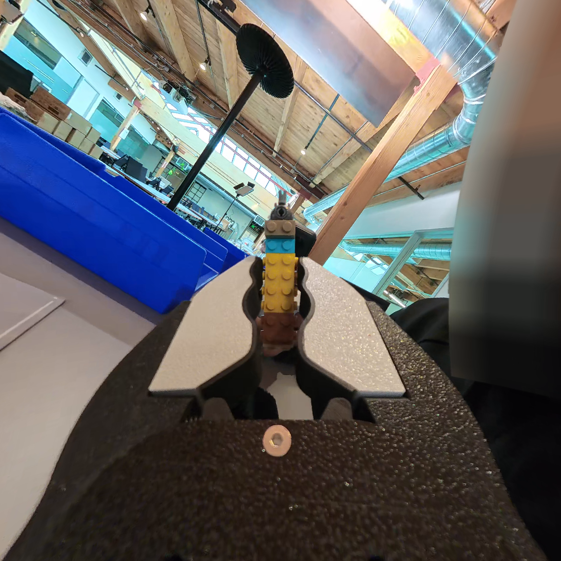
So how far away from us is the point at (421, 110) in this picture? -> I'd say 1.757 m.
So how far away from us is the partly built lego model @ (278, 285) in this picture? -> I'd say 0.127 m.
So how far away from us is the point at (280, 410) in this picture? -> I'd say 0.278 m.
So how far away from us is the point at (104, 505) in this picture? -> I'd say 0.040 m.
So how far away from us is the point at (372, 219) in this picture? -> I'd say 4.504 m.
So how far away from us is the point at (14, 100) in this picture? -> I'd say 1.847 m.
